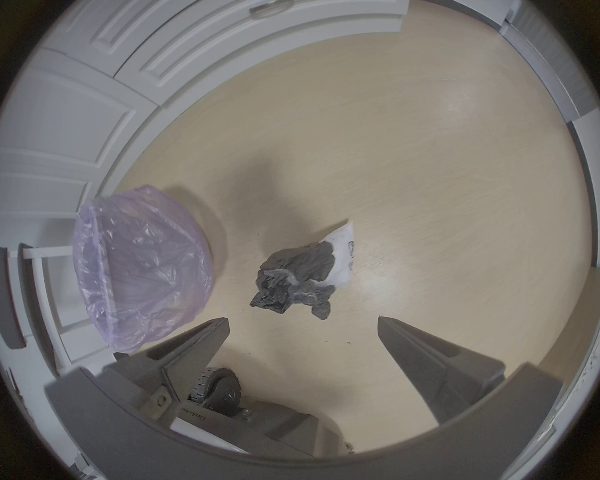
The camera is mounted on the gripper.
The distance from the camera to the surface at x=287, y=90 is 30.4 centimeters.
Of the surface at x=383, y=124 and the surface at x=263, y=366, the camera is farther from the surface at x=263, y=366.
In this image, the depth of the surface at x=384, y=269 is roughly 28.4 centimeters.
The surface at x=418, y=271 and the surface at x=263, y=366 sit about 42.2 centimeters from each other.
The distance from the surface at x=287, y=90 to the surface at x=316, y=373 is 68.1 centimeters.
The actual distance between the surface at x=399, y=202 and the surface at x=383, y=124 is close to 16.9 centimeters.
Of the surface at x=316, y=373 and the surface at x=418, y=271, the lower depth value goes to the surface at x=418, y=271.
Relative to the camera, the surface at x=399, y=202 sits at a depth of 27.4 centimeters.
